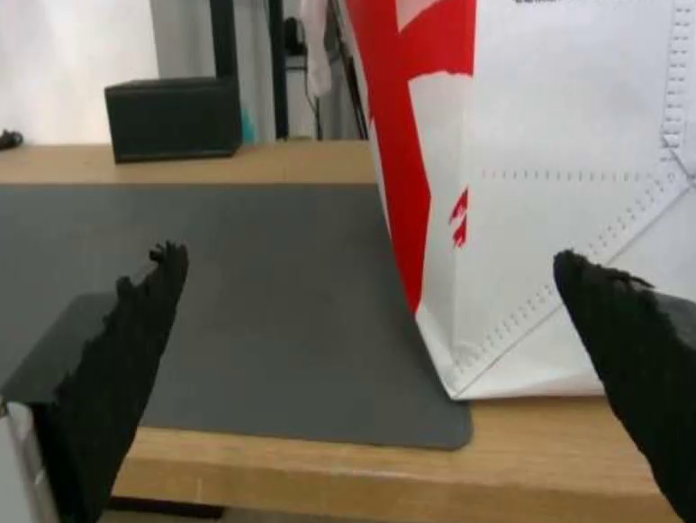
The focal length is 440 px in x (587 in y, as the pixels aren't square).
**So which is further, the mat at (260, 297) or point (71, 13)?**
point (71, 13)

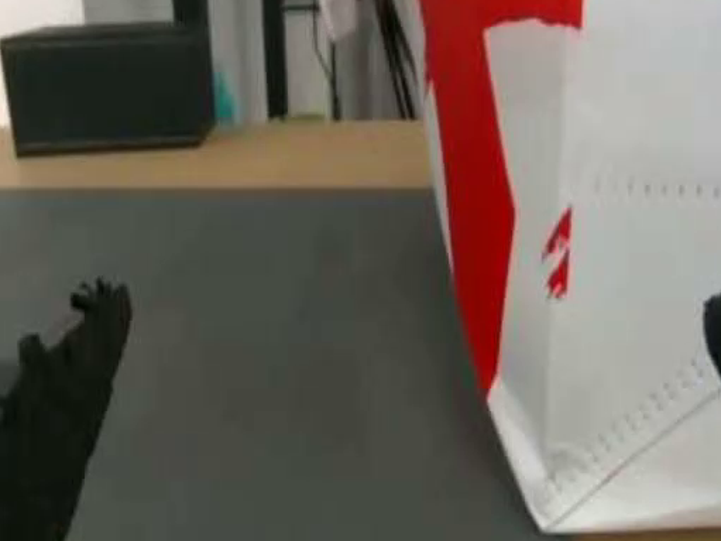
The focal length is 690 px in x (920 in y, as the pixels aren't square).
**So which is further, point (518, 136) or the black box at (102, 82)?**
the black box at (102, 82)

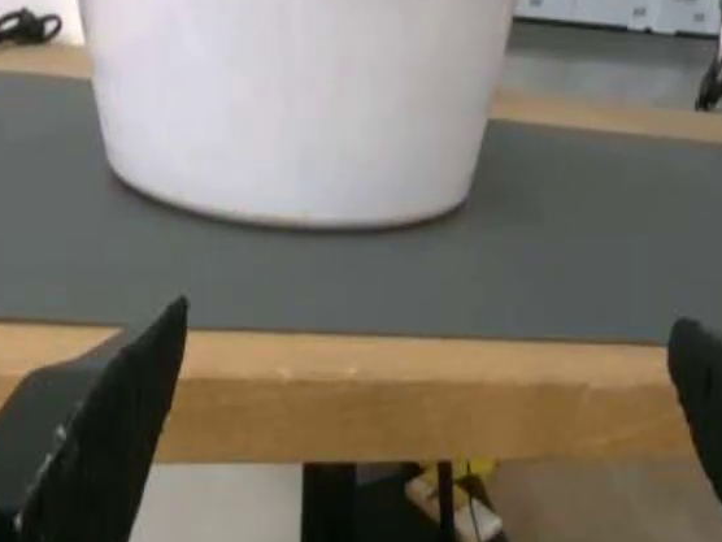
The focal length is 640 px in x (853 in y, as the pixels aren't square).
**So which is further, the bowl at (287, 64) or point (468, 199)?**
point (468, 199)

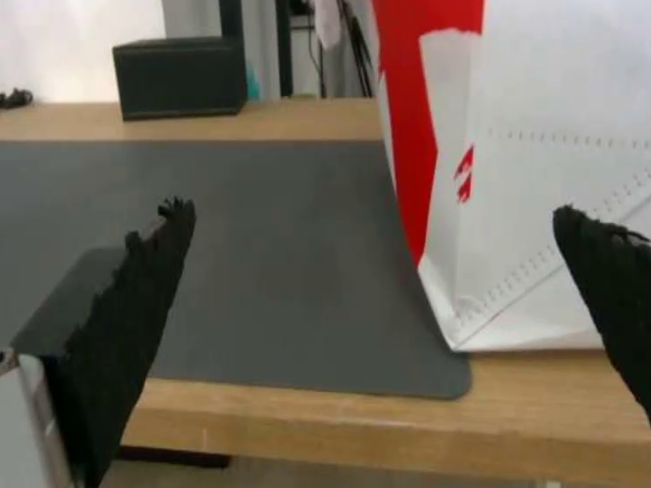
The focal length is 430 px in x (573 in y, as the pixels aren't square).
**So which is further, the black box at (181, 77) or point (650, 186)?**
the black box at (181, 77)

